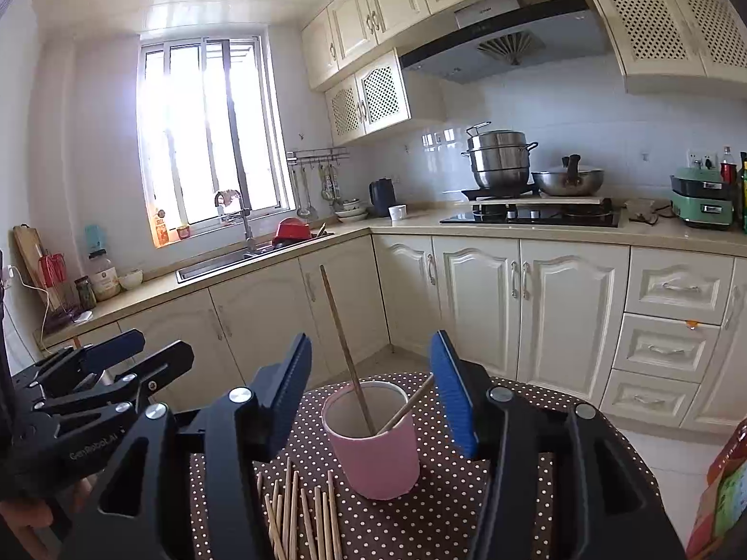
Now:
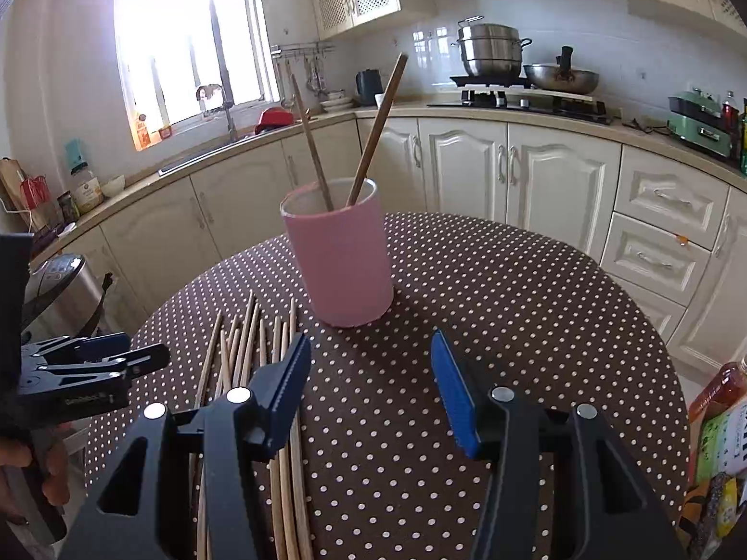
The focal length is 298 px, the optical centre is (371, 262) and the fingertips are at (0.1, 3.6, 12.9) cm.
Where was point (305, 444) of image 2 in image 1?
out of view
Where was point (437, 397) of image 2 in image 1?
[455, 556]
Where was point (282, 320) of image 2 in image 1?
[321, 490]
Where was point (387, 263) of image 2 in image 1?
[414, 437]
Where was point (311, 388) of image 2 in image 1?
[352, 550]
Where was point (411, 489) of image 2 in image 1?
out of view
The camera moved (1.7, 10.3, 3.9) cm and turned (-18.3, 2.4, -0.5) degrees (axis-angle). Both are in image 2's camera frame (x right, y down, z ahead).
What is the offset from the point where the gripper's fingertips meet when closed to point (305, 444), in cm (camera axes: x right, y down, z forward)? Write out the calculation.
Match in image 1: out of view, so can't triangulate
Depth by eye ~ 16.9 cm
Right of the camera ~ -4.4 cm
Down from the camera ~ 12.3 cm
From the fingertips = (right, down, depth) - fingertips = (-4.4, 12.3, 16.9) - (0.1, 3.6, 12.9) = (-4.5, 8.7, 4.0) cm
Between the fingers? no
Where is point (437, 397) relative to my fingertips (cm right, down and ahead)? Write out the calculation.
Match in image 1: (455, 556)
Lens distortion: too large to triangulate
Depth by eye ~ 18.7 cm
Right of the camera ~ 4.6 cm
Down from the camera ~ 9.3 cm
From the fingertips = (right, down, depth) - fingertips = (4.6, 9.3, 18.7) - (0.1, 3.6, 12.9) = (4.5, 5.7, 5.8) cm
Between the fingers? no
